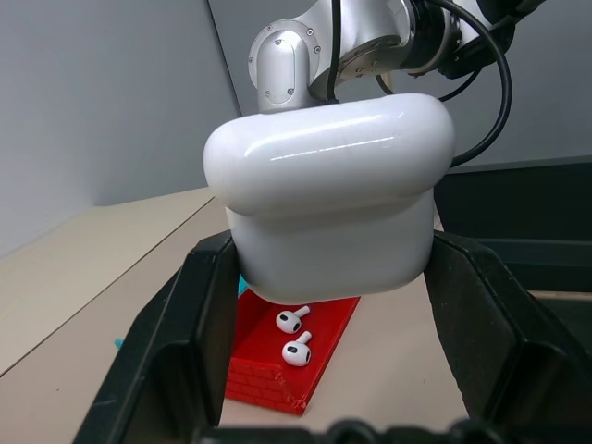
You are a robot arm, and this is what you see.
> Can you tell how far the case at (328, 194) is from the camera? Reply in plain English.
From the viewpoint of this photo, the case at (328, 194) is 72 mm away.
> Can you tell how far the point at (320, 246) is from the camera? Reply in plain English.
From the viewpoint of this photo, the point at (320, 246) is 85 mm away.
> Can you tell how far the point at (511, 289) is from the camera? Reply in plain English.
From the viewpoint of this photo, the point at (511, 289) is 66 mm away.
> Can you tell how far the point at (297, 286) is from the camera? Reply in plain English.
From the viewpoint of this photo, the point at (297, 286) is 90 mm away.
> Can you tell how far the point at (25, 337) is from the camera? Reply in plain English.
From the viewpoint of this photo, the point at (25, 337) is 363 mm away.
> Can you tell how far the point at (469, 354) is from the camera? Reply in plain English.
From the viewpoint of this photo, the point at (469, 354) is 71 mm away.
